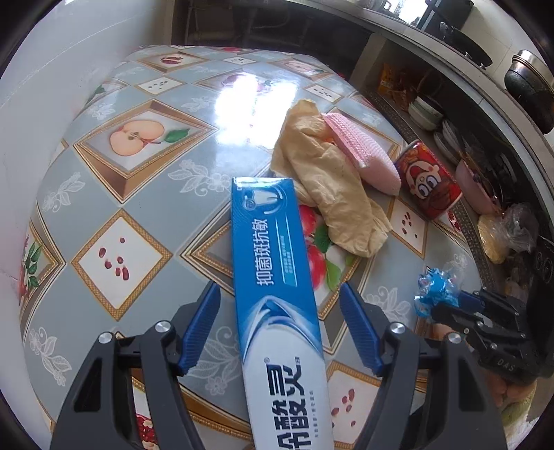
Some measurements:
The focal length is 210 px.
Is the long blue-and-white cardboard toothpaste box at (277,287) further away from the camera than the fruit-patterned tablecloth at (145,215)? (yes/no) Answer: no
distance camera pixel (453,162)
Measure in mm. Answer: approximately 627 millimetres
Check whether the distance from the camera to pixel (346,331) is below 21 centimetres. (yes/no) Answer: yes
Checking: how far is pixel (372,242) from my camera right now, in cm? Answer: approximately 17 centimetres
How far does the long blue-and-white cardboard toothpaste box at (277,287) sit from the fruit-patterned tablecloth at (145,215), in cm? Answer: approximately 12 centimetres
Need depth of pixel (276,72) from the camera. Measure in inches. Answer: approximately 14 inches
